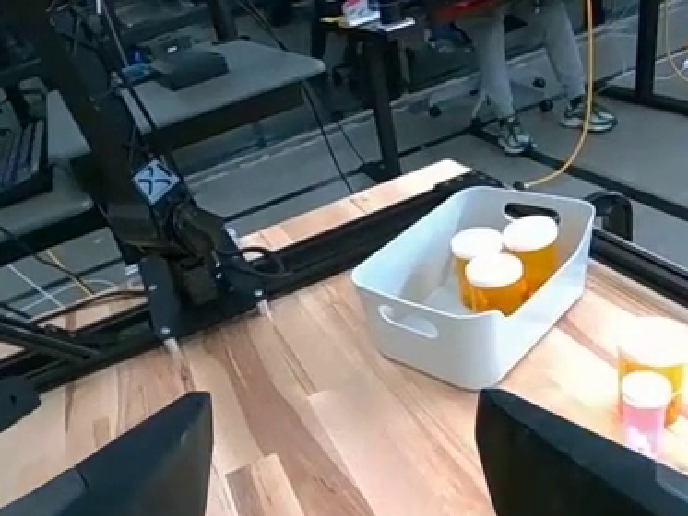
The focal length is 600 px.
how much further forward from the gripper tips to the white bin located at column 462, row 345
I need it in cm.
32.2 centimeters.
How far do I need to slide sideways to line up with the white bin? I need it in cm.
11.6 centimeters to the right.
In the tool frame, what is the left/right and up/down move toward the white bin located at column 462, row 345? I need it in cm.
11.6 centimeters to the right; 12.8 centimeters down.
